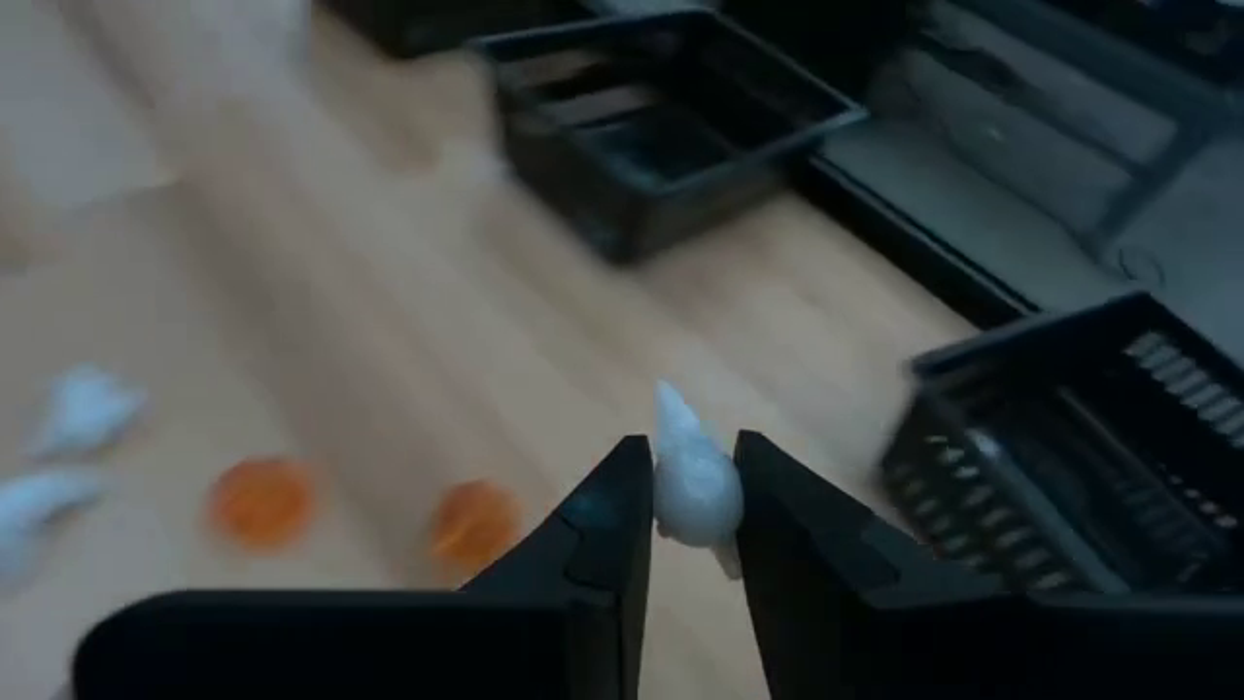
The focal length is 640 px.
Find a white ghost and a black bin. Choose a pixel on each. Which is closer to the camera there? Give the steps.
White ghost: pixel (98, 405), depth ≈ 17.2 cm
Black bin: pixel (657, 109), depth ≈ 35.6 cm
Depths: 17.2 < 35.6
Closer to the camera: white ghost
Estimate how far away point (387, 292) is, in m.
0.23
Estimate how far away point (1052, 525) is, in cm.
17.1
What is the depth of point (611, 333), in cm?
24.8
